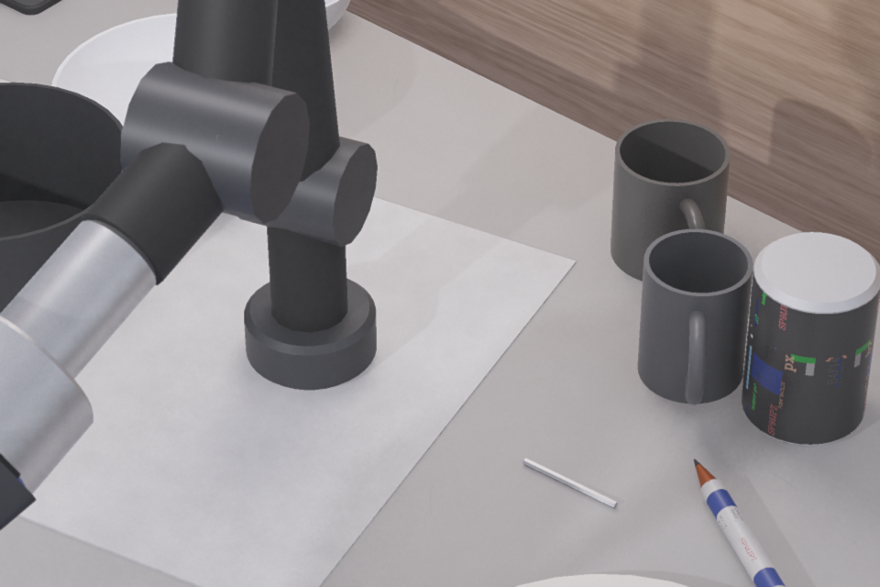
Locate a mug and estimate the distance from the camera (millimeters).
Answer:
(694, 326), 1493 millimeters

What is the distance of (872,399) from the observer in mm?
1554

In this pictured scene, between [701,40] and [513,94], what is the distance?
5.44 inches

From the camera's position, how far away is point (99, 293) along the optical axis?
113.8 cm

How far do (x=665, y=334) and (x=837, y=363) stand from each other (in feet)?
0.353

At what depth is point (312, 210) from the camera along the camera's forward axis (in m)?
1.475

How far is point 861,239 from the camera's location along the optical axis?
1793 millimetres

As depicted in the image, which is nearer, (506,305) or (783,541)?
(783,541)

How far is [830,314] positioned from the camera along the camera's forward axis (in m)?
1.452

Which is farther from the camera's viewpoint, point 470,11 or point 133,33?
point 470,11

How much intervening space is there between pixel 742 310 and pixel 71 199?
46.5 centimetres

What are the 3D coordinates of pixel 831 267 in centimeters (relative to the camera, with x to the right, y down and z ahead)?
(22.7, -1.5, 147.7)

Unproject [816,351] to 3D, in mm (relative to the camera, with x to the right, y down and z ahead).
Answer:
(217, 34, 1469)

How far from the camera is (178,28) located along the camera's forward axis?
3.955ft

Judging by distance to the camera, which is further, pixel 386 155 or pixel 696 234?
pixel 386 155

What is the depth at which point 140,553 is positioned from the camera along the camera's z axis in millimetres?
1450

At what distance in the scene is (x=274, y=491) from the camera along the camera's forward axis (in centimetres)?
149.0

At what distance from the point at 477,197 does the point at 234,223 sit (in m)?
0.164
